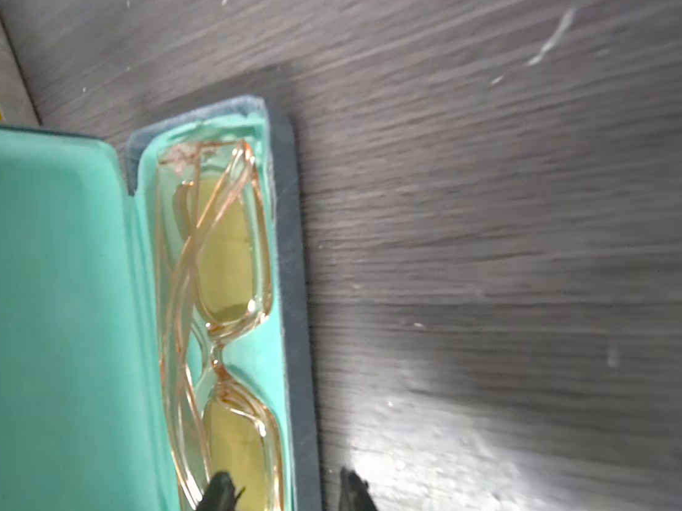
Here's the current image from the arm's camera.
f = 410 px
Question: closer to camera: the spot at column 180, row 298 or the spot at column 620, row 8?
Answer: The spot at column 620, row 8.

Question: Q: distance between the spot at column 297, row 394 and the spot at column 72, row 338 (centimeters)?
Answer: 7.6cm.

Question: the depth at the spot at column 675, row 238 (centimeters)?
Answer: 9.3cm.

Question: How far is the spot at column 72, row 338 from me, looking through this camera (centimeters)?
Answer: 12.7cm.

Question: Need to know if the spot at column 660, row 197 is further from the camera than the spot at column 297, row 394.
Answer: No.

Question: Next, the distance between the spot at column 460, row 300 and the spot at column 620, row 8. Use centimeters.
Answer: 6.8cm.

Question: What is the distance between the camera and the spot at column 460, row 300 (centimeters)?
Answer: 11.4cm.

